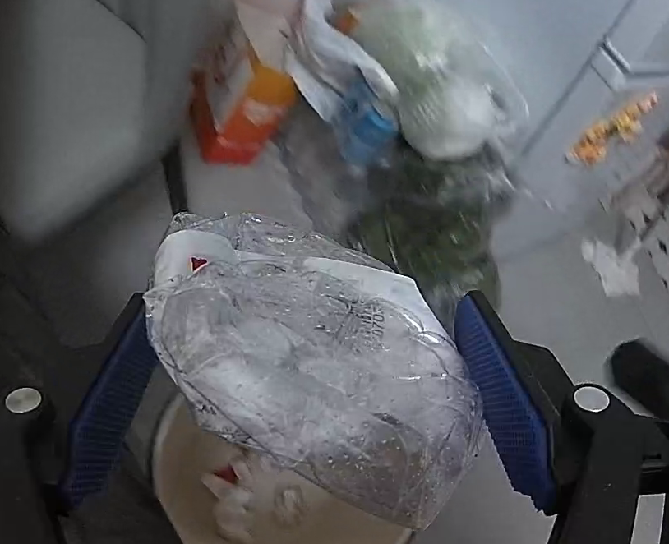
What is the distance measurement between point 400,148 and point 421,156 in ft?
0.138

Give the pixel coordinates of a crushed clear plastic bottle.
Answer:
[306, 384]

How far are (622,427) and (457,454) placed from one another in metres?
0.049

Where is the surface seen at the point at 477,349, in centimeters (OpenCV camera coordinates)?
(3.2, 1.8, 11.0)

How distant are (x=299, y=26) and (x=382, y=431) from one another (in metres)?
0.818

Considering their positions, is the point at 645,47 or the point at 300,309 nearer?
the point at 300,309

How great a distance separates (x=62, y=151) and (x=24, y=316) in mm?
222

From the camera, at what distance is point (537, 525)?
2.947 feet

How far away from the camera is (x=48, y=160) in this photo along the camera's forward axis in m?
0.446

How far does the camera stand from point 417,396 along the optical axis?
11.1cm

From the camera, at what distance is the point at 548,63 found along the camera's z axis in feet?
2.236

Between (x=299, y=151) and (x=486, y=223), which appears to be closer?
(x=486, y=223)

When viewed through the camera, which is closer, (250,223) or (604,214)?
(250,223)

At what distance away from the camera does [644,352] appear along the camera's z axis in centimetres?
14.3

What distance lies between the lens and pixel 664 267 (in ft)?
4.147

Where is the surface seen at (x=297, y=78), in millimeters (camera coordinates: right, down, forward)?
(-64, -337, 839)

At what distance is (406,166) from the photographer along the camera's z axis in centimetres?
79.3

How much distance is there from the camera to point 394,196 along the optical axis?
0.823 meters
